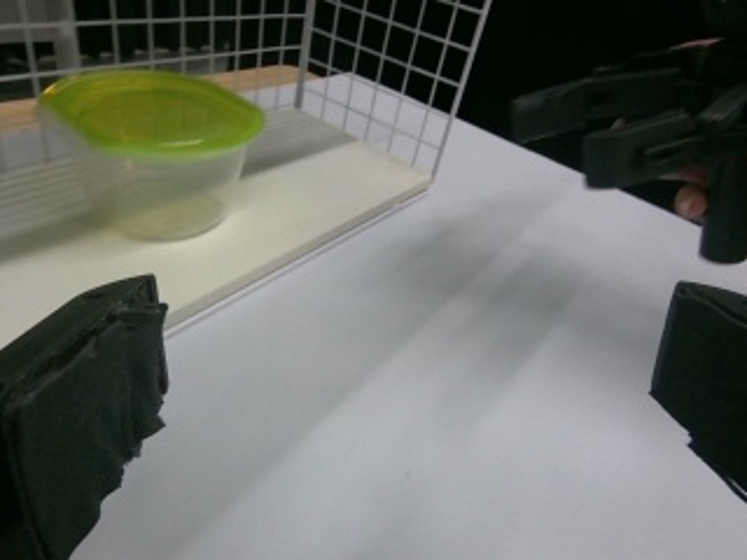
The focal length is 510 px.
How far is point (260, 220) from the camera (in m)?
0.315
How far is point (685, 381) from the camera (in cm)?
8.4
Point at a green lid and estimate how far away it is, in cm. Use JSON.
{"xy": [141, 110], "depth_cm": 28.3}
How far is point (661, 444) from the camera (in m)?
0.258
